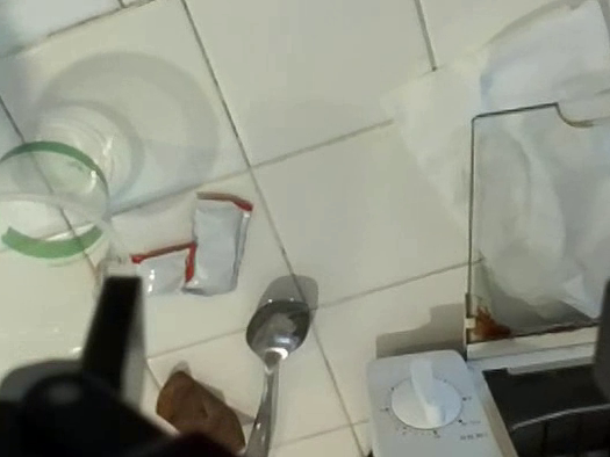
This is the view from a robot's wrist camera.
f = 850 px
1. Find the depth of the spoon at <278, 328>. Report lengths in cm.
52.2
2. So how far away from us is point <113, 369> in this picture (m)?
0.123
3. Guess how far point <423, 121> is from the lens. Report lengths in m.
0.476
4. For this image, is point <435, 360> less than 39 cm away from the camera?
no
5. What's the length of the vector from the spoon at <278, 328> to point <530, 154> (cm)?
17.7
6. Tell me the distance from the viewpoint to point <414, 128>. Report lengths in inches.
18.8
